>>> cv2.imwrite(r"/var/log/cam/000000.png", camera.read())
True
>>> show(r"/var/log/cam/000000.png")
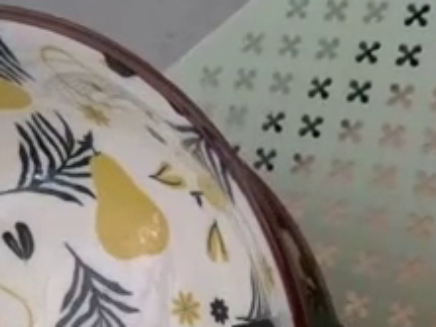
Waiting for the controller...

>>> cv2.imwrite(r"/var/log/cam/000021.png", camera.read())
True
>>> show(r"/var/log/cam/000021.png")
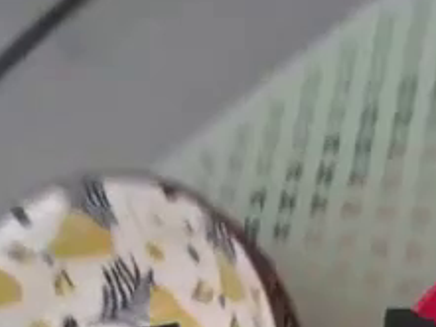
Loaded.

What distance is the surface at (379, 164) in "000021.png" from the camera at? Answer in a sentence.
Its depth is about 0.219 m.
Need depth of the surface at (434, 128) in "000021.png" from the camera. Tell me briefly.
Close to 0.215 m.
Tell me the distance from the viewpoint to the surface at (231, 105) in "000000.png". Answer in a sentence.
It's roughly 0.201 m from the lens.
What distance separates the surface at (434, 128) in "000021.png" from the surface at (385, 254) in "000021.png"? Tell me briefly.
Just about 0.046 m.
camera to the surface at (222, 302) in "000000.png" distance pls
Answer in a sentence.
It's about 0.136 m away.
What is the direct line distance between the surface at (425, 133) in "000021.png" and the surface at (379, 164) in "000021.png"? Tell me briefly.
Somewhere around 0.018 m.
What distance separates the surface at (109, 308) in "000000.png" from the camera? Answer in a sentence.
The depth is 0.153 m.
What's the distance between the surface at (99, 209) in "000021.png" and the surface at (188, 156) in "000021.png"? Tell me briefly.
Straight line: 0.066 m.
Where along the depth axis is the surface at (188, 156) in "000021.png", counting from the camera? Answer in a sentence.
I'd say 0.249 m.
